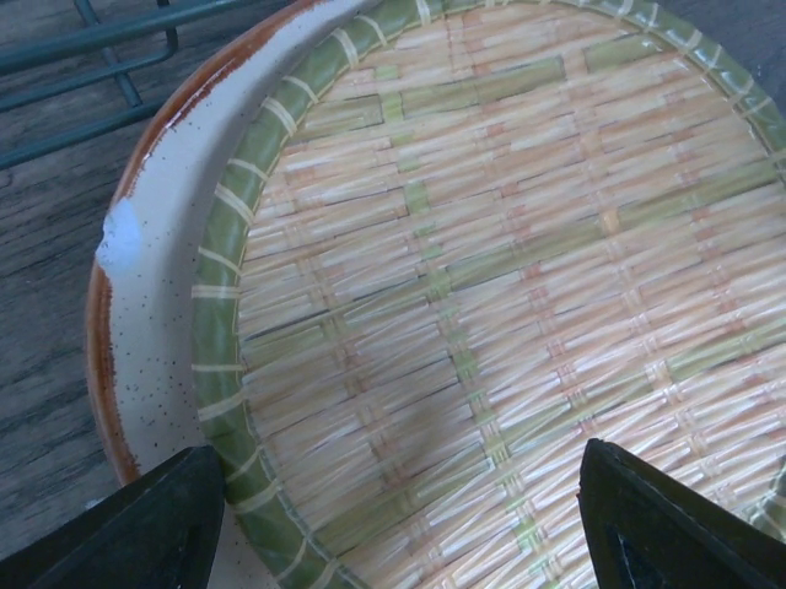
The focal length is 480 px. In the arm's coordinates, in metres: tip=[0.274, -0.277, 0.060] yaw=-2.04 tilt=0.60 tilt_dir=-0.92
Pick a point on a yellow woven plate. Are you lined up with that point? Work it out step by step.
Yellow woven plate: pixel (493, 248)
Going straight down, the gripper lands at: (378, 454)
Error right in the image ~ 0.032 m
Error up in the image ~ 0.051 m
Image right, in the arm's axes = (cos(yaw), sin(yaw)) = (cos(-2.04), sin(-2.04)) = (-0.452, -0.892)
Image up, in the arm's axes = (-sin(yaw), cos(yaw)) = (0.892, -0.452)
Move = error right * image right + error up * image up = 0.032 * (-0.452, -0.892) + 0.051 * (0.892, -0.452) = (0.031, -0.052) m
New position = tip + move = (0.274, -0.277) + (0.031, -0.052) = (0.305, -0.329) m
Length of the move = sqrt(0.031**2 + (-0.052)**2) = 0.061 m
Lined up (within 0.02 m)? 0.061 >= 0.02, so no
